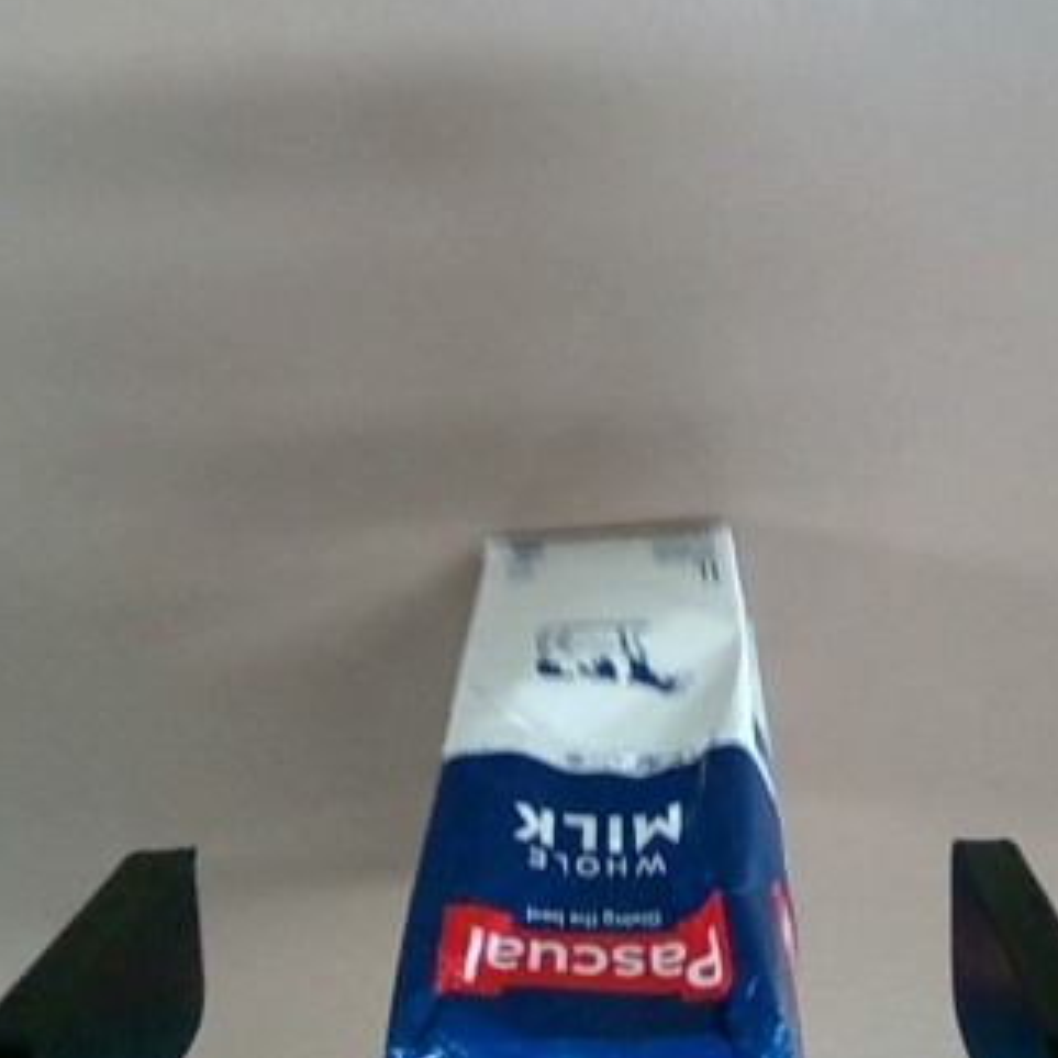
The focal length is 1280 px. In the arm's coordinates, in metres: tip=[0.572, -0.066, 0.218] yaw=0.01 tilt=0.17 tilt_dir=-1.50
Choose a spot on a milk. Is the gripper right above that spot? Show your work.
Milk: pixel (604, 858)
Where the gripper would land: (605, 392)
Offset right in the picture ≈ 0.000 m
Offset up in the picture ≈ -0.057 m
Picture right, in the arm's axes = (cos(yaw), sin(yaw)) = (cos(0.01), sin(0.01)) = (1.000, 0.010)
Picture up, in the arm's axes = (-sin(yaw), cos(yaw)) = (-0.010, 1.000)
Move = offset right × picture right + offset up × picture up = 0.000 × (1.000, 0.010) + (-0.057) × (-0.010, 1.000) = (0.001, -0.057) m
New position = tip + move = (0.572, -0.066) + (0.001, -0.057) = (0.573, -0.123) m
Distance to move = √(0.001² + (-0.057)²) = 0.057 m
Lined up (within 0.02 m)? 0.057 ≥ 0.02, so no
